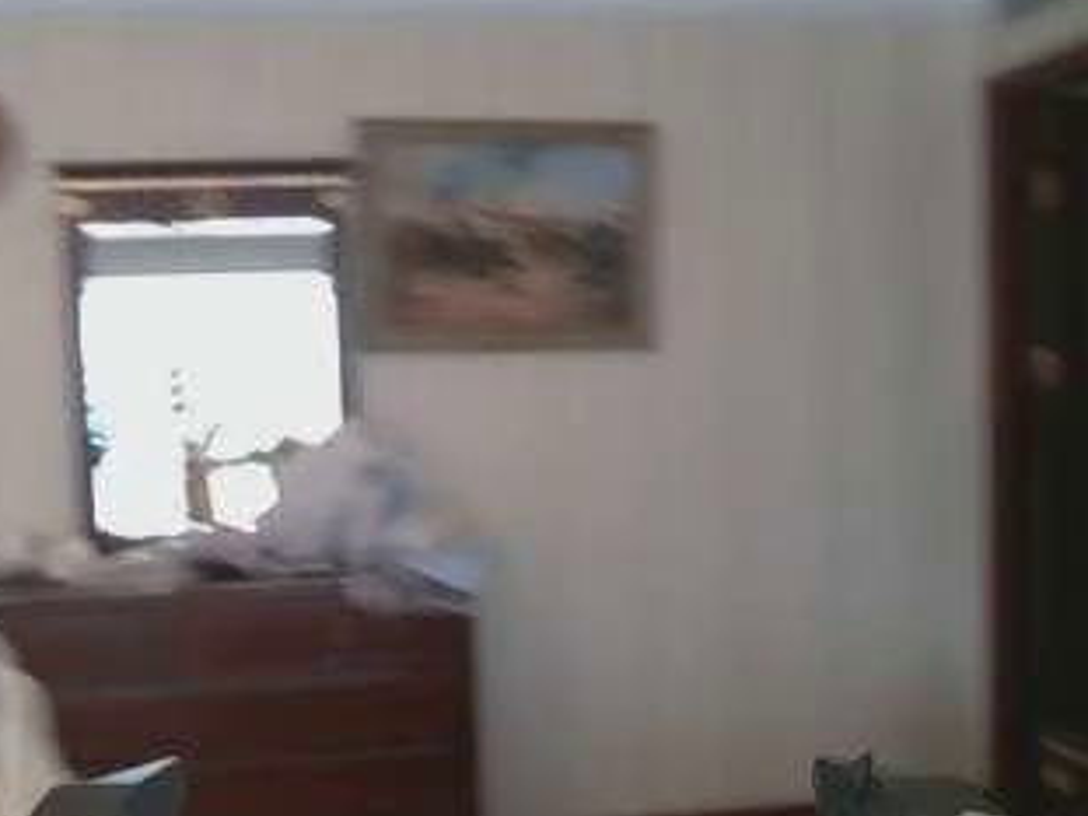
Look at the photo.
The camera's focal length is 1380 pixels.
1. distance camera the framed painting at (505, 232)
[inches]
144.2 in.
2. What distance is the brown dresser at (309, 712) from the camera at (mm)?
3174 mm.
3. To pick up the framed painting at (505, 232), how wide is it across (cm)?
79.3 cm.
